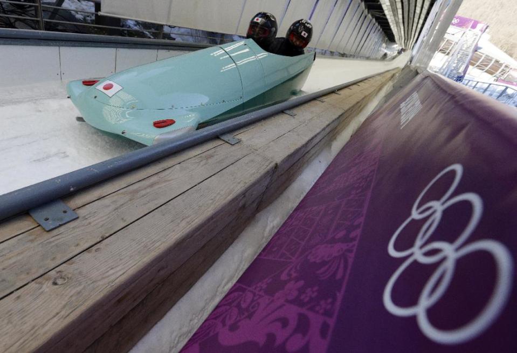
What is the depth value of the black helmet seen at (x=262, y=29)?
8.9ft
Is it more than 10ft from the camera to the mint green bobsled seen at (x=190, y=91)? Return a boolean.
false
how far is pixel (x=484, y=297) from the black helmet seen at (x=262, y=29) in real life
8.4ft
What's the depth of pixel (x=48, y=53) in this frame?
8.0ft
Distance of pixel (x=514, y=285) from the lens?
2.0ft
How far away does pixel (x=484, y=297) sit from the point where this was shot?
2.1ft
